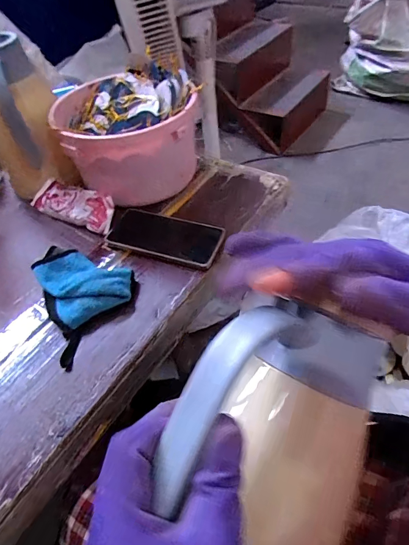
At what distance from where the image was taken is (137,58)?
61.1cm

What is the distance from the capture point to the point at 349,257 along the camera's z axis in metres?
0.223

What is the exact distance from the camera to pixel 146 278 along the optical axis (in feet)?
1.657

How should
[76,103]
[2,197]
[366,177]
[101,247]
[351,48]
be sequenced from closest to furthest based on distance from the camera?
1. [101,247]
2. [76,103]
3. [2,197]
4. [366,177]
5. [351,48]

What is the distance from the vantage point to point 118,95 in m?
0.597

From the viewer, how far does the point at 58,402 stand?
0.389 meters

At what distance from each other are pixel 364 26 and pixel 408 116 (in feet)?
1.928

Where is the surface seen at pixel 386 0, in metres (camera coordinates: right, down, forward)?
(1.049, -1.566, 2.106)

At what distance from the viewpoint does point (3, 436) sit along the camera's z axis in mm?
369

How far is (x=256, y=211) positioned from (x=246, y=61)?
176.9 cm

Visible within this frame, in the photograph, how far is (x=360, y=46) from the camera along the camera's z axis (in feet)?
7.339

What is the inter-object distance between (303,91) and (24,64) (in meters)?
1.671

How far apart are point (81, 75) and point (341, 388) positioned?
260.2cm

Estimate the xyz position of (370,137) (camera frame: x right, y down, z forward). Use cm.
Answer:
(86.3, -70.4, 190.4)

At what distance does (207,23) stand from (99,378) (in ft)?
2.733

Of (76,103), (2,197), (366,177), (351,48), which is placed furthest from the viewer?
(351,48)

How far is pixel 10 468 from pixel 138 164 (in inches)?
16.00

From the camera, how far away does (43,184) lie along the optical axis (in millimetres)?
613

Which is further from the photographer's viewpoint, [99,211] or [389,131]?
[389,131]

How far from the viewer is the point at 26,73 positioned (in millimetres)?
568

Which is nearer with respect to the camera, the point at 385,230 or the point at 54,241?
the point at 54,241

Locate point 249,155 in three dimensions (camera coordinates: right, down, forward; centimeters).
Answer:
(24.6, -63.2, 197.8)

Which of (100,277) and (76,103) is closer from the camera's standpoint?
(100,277)
